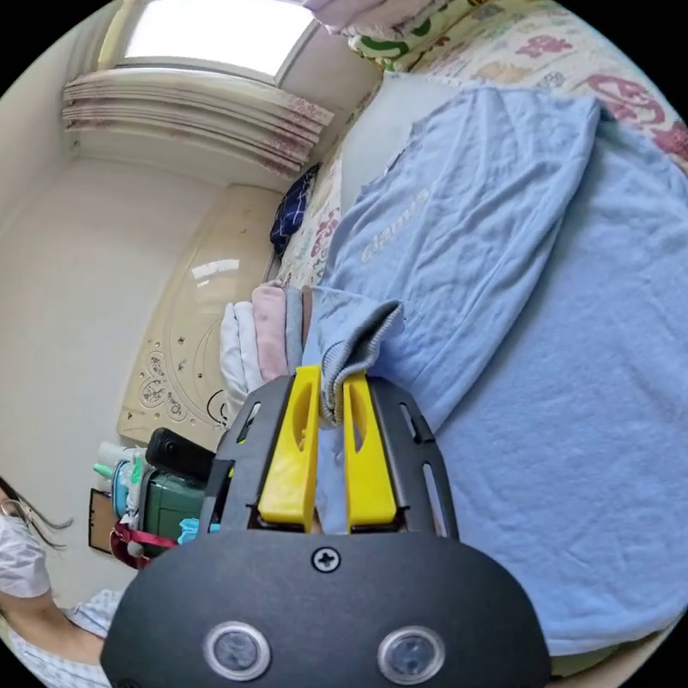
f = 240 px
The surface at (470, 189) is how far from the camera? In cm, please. 27 cm.
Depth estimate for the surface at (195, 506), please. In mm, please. 800 mm.
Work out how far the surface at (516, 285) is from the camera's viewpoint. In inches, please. 8 in.
